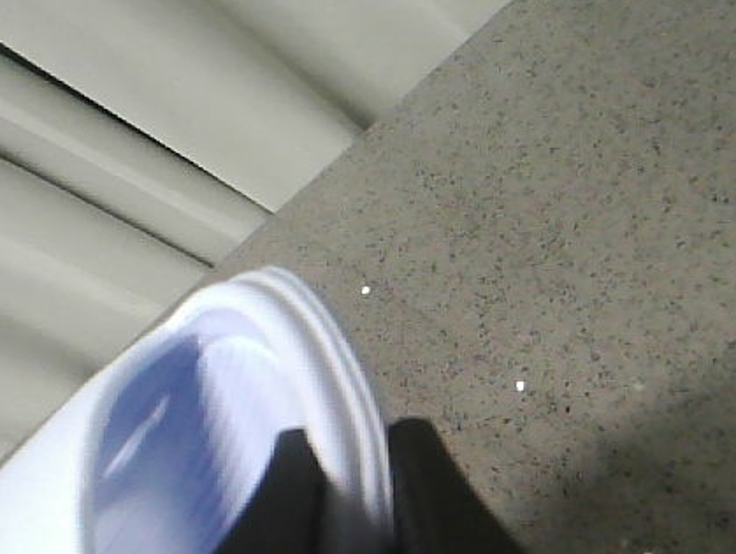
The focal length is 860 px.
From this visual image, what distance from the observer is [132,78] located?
1.841 ft

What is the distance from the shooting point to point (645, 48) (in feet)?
1.434

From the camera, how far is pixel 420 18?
56.5cm

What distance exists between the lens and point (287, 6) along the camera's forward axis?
569mm

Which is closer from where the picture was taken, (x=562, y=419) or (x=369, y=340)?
(x=562, y=419)

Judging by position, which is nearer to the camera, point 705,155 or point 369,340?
point 705,155

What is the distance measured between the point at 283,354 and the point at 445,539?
0.048 m

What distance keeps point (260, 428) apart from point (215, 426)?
0.014m

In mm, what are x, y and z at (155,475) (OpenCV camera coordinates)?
(-40, 38, 165)

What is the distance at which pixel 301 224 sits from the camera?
62.1 cm

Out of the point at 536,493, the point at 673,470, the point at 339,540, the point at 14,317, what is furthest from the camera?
the point at 14,317

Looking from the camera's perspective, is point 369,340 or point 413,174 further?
point 413,174

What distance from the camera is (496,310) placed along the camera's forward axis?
1.401 feet

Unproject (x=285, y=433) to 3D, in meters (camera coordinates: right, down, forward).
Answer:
(-0.011, 0.020, 0.110)

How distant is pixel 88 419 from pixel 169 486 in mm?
20

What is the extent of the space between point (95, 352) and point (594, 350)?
0.537m

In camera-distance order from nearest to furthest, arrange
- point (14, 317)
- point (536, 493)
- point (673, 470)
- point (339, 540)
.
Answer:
point (339, 540) → point (673, 470) → point (536, 493) → point (14, 317)

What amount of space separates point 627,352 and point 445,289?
0.419 feet

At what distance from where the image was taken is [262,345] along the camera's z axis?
14.8cm

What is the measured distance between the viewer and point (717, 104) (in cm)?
38.5

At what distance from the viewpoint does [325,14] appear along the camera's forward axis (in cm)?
57.3

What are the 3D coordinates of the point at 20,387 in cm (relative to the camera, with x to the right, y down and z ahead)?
(-31.3, 9.9, 77.6)

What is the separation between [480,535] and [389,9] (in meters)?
0.520
